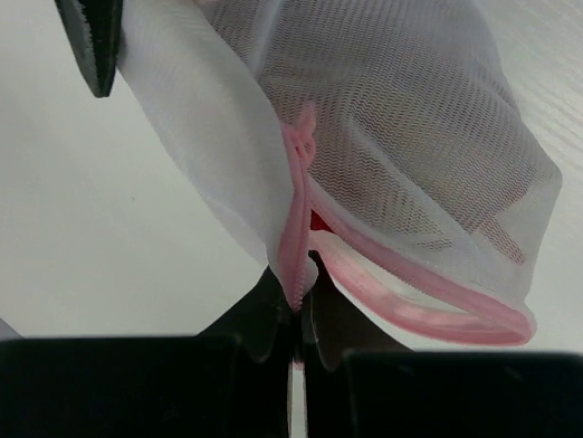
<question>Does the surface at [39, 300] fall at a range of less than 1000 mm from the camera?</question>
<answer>Yep</answer>
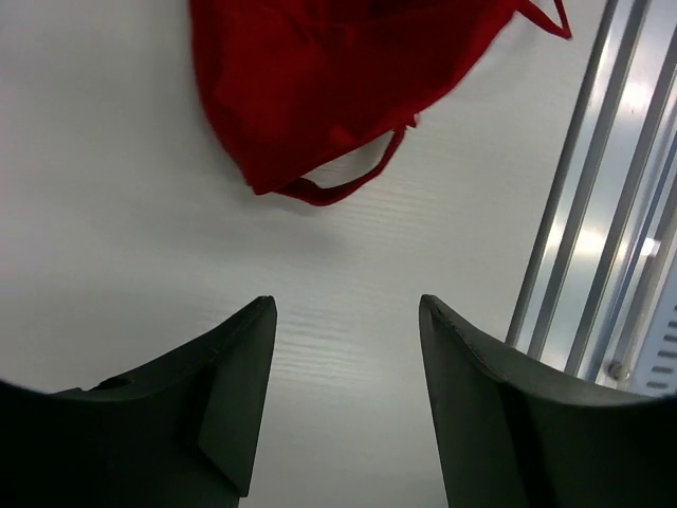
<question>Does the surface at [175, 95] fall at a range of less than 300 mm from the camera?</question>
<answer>Yep</answer>
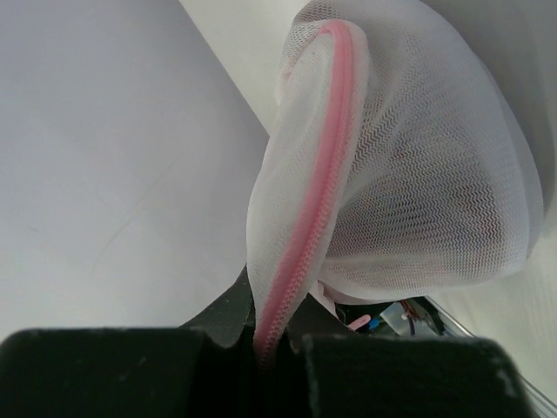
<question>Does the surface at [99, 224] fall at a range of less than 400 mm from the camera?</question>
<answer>Nope</answer>
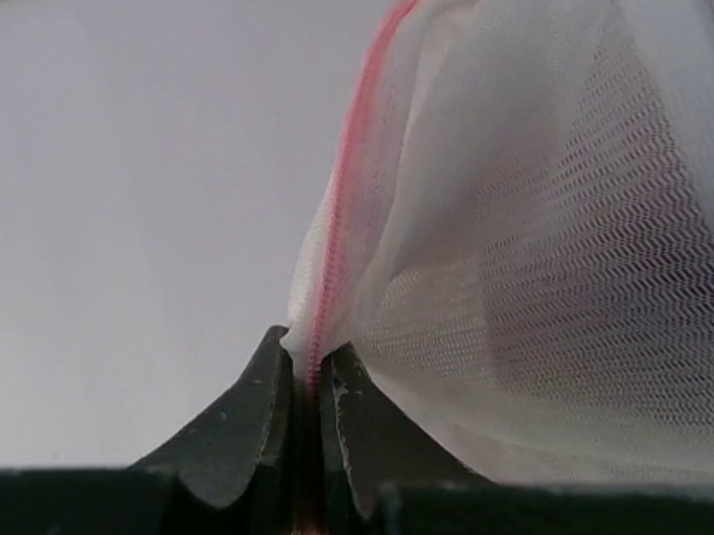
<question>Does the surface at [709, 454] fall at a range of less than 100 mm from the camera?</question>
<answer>Nope</answer>
